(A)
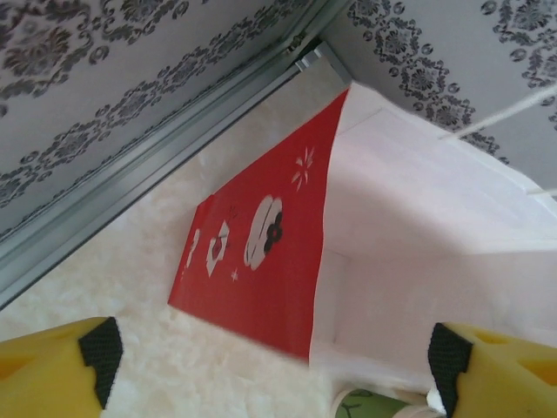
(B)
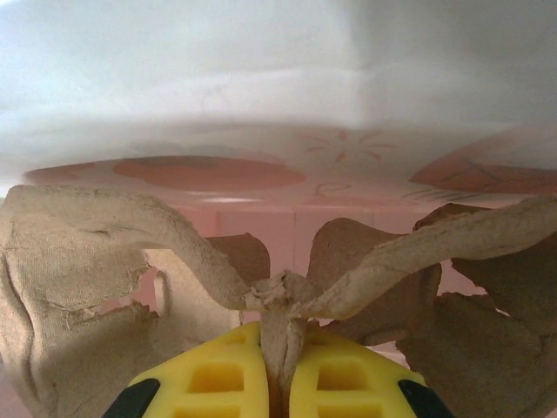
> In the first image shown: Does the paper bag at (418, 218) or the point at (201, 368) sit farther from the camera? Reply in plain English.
The farther one is the point at (201, 368).
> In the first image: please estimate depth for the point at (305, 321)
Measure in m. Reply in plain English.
That's 0.123 metres.
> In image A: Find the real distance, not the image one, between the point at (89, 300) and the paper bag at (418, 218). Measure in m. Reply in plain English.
0.301 metres
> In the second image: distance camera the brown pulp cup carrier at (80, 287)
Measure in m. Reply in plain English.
0.108 metres or so.
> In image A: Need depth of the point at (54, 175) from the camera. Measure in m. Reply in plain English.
0.295 metres from the camera.
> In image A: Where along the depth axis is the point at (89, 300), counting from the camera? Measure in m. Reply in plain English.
Maybe 0.319 metres.
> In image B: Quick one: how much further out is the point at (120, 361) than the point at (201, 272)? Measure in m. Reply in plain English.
About 0.048 metres.
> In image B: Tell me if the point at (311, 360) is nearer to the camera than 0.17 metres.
Yes.
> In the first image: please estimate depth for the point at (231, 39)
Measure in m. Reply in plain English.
0.339 metres, roughly.
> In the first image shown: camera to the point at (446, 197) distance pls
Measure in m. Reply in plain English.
Approximately 0.221 metres.
